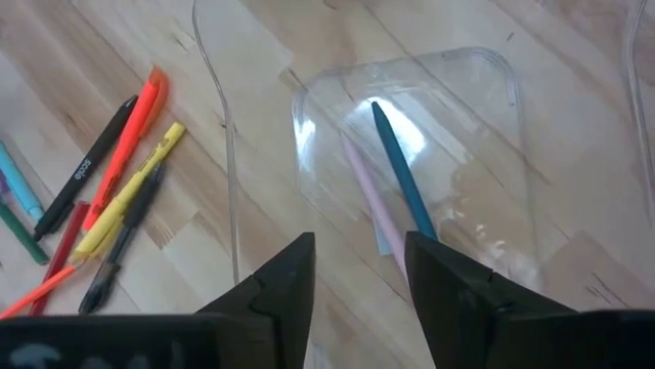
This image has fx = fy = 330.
Which way is the blue pen seen at (16, 182) from the gripper, left or right?
Left
Are the gripper fingertips closer than 4.8 centimeters to the pink pencil seen at (381, 213)?
Nope
How far ahead of the fingertips is the blue pen seen at (16, 182), measured along the gripper's pointing direction in centimeters? Roughly is fine.
16 centimeters
